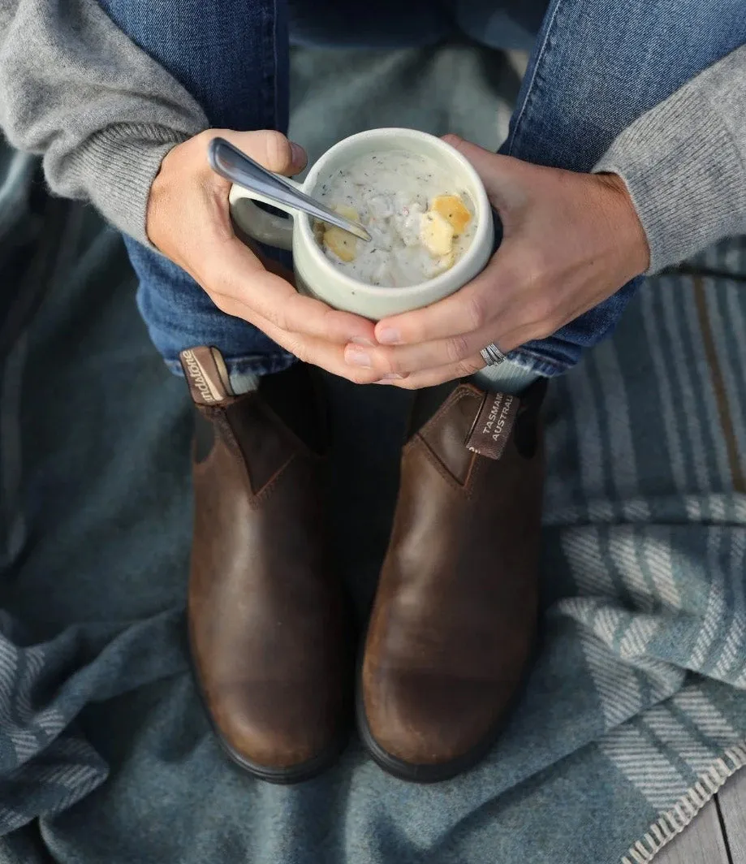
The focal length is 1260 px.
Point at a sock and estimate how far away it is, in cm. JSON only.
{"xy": [505, 378], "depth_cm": 80.2}
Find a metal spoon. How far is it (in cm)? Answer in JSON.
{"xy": [273, 185], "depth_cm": 57.3}
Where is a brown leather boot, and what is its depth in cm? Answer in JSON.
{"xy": [265, 576], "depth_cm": 82.3}
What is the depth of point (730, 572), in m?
0.867
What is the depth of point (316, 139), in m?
1.052
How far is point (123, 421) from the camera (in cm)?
96.8
